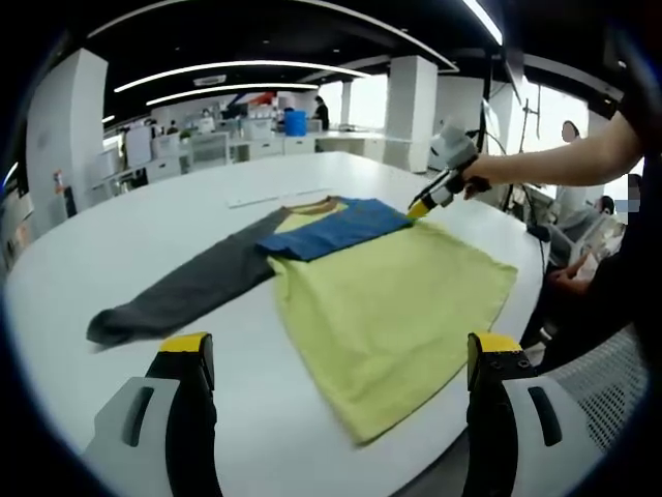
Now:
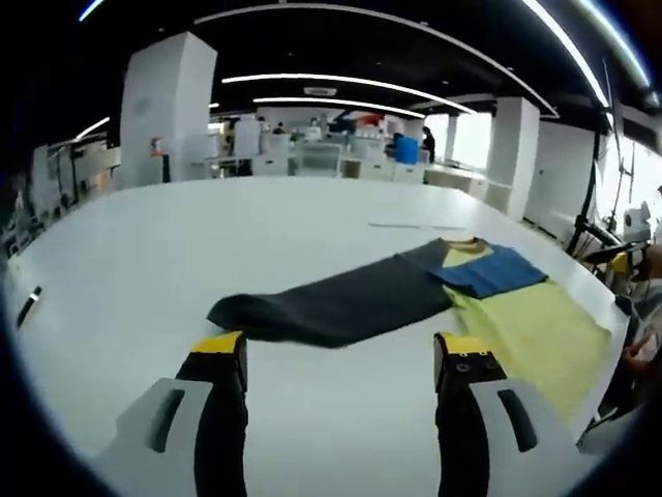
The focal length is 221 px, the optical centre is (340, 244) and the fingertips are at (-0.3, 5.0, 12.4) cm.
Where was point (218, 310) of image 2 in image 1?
[92, 329]
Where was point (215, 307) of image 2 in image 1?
[89, 326]
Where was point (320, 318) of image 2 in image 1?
[158, 313]
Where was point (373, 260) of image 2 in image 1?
[209, 246]
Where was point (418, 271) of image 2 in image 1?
[246, 246]
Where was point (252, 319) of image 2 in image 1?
[113, 329]
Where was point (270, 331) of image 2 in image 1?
[124, 336]
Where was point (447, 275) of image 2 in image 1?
[273, 243]
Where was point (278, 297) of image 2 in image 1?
[130, 304]
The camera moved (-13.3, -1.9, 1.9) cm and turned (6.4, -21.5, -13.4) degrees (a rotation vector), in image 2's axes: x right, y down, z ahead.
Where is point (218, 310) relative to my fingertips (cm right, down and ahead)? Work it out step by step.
Same point in image 1: (92, 329)
Lens distortion: too large to triangulate
Depth ≈ 21.0 cm
Right of the camera ≈ -13.5 cm
Down from the camera ≈ 7.2 cm
Offset = (right, down, depth) − fingertips = (-13.5, 7.2, 21.0) − (-0.3, 5.0, 12.4) = (-13.2, 2.2, 8.6) cm
Between the fingers? no
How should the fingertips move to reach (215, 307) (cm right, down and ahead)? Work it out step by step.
Same point in image 1: (89, 326)
Lens distortion: too large to triangulate
Depth ≈ 21.2 cm
Right of the camera ≈ -14.0 cm
Down from the camera ≈ 7.0 cm
Offset = (right, down, depth) − fingertips = (-14.0, 7.0, 21.2) − (-0.3, 5.0, 12.4) = (-13.7, 2.0, 8.8) cm
Between the fingers? no
